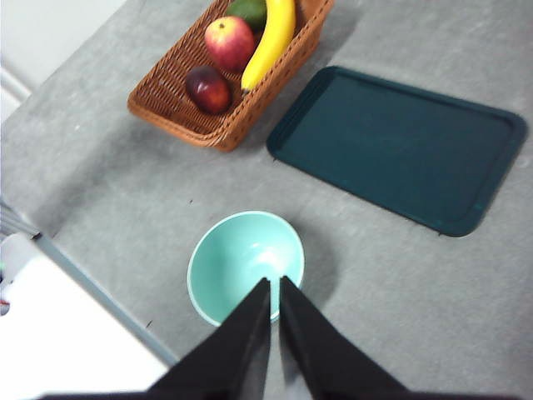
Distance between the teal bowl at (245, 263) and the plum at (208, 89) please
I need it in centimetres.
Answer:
23.8 centimetres.
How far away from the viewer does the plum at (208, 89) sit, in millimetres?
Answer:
499 millimetres.
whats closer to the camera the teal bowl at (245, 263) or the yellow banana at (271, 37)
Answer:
The teal bowl.
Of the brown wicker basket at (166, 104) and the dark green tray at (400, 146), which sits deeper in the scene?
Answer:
The brown wicker basket.
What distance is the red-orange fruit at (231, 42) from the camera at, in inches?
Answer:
20.3 inches.
